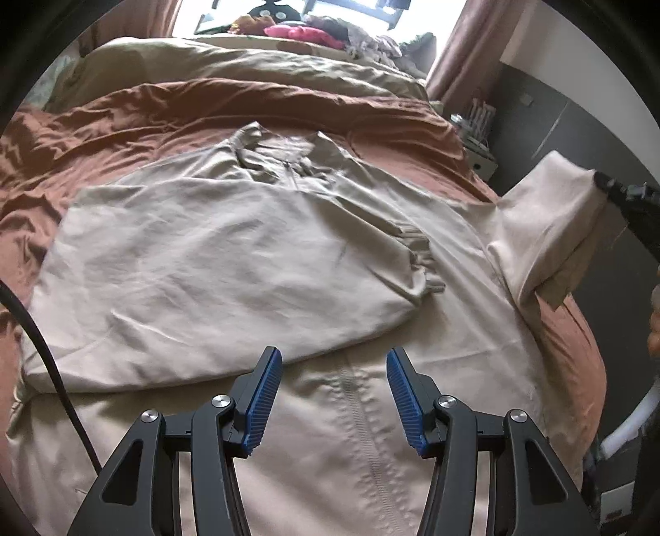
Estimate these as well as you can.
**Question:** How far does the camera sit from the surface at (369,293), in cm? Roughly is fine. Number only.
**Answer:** 24

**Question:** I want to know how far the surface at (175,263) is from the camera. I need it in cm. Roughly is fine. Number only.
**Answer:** 20

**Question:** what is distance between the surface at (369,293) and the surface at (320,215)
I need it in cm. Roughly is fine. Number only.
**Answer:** 12

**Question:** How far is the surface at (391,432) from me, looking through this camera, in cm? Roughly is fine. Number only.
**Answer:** 17

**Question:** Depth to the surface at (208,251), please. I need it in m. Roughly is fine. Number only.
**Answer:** 0.22

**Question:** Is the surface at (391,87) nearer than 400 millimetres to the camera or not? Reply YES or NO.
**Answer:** NO.

